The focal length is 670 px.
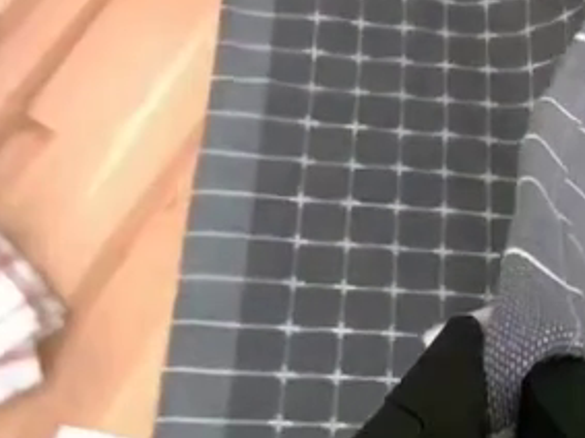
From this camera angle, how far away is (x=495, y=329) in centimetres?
8.8

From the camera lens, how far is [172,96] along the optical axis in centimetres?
52.6

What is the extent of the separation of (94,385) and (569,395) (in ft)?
1.371

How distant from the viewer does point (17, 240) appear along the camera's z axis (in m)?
0.482

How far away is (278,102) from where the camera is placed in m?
0.514

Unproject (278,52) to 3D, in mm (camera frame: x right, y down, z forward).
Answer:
(-9, -130, 534)

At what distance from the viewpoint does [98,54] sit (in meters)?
0.534

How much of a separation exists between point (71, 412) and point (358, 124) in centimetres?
27.5

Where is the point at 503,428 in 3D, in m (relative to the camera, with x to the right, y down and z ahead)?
(0.028, 0.028, 0.084)

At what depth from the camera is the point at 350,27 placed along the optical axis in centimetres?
54.4

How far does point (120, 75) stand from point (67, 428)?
254 millimetres

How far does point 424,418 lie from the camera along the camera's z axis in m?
0.068

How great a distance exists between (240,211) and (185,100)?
106 millimetres

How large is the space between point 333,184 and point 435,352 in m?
0.401

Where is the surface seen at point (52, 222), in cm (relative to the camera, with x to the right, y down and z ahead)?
(-16.0, 0.3, 48.8)

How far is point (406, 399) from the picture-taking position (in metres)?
0.073

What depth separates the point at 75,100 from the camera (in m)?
0.521

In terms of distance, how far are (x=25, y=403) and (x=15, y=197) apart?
14.0cm
